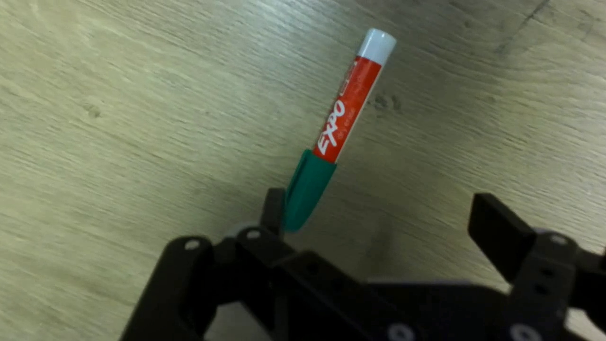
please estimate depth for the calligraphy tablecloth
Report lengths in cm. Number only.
No calligraphy tablecloth in view.
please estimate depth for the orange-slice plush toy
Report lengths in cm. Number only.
Not in view.
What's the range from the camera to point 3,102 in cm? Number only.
20.4
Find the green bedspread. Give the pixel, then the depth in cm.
No green bedspread visible.
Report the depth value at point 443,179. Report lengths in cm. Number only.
22.1
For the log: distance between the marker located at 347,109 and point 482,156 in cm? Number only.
9.3
